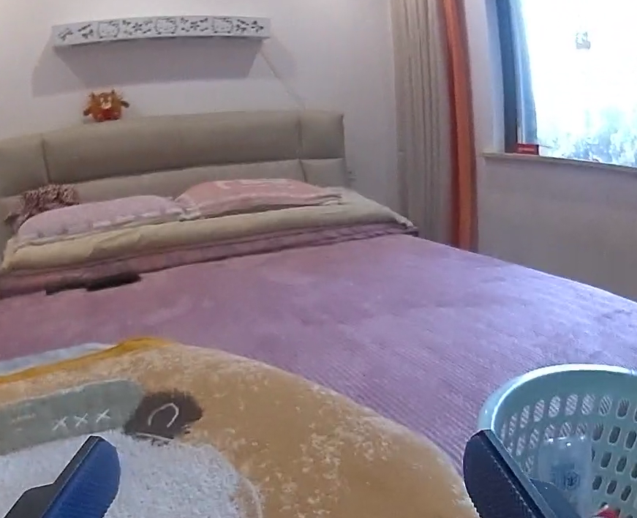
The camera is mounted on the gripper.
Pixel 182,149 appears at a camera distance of 2.11 metres.
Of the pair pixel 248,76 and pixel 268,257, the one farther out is pixel 248,76.
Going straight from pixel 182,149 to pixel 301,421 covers 2.05 metres.
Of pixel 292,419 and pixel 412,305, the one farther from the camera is pixel 412,305.
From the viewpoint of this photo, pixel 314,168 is 2.47 metres away.
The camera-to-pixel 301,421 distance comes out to 0.27 metres.
